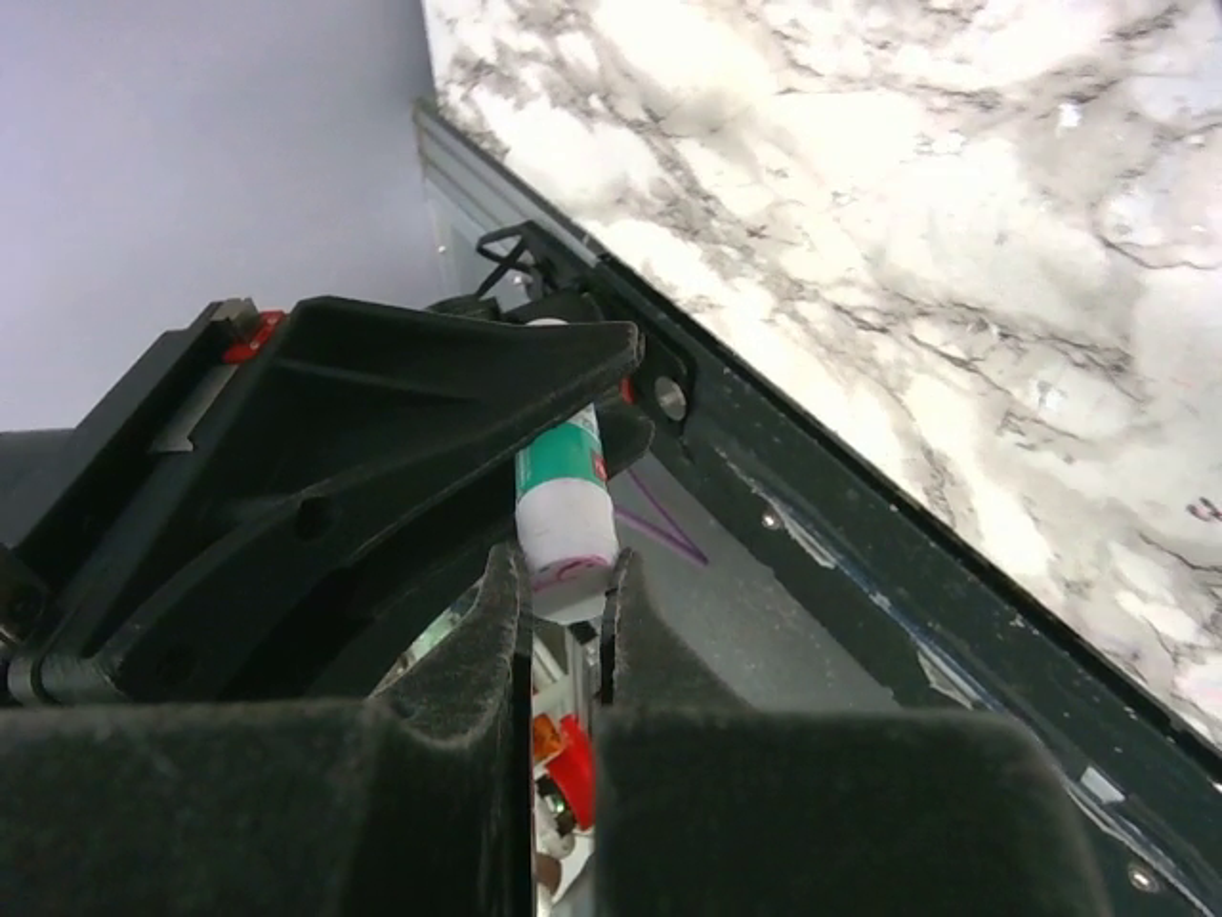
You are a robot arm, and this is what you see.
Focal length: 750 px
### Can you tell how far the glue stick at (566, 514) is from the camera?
Around 5.7 in.

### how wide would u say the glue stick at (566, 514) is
Around 0.7 in.

